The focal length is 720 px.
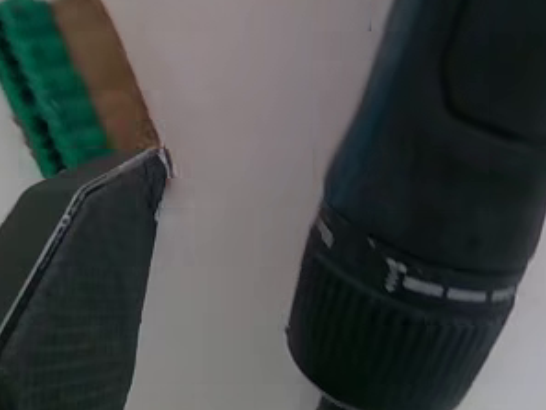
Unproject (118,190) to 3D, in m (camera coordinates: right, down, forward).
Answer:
(-0.018, -0.002, 0.087)

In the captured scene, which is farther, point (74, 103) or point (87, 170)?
point (74, 103)

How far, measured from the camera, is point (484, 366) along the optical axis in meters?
0.15

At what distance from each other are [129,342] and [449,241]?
0.182 feet

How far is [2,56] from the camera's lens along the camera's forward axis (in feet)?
0.48

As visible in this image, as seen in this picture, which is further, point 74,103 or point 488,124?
point 74,103

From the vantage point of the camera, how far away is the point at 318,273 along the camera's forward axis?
0.13 m

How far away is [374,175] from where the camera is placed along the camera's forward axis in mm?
123

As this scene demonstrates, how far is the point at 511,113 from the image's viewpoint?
11.4 cm

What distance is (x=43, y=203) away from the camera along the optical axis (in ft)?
0.26

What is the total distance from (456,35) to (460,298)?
0.04 meters

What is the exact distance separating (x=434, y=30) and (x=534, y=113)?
2.1 centimetres

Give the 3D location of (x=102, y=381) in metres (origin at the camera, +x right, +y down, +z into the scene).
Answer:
(-0.018, 0.018, 0.082)

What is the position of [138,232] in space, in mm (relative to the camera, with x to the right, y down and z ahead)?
(-16, 3, 94)

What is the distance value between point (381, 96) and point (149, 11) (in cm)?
5.8

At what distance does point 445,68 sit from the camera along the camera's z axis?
0.372ft

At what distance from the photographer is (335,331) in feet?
0.43

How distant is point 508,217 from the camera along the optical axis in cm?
12.1

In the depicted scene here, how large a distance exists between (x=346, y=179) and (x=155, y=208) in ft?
0.12
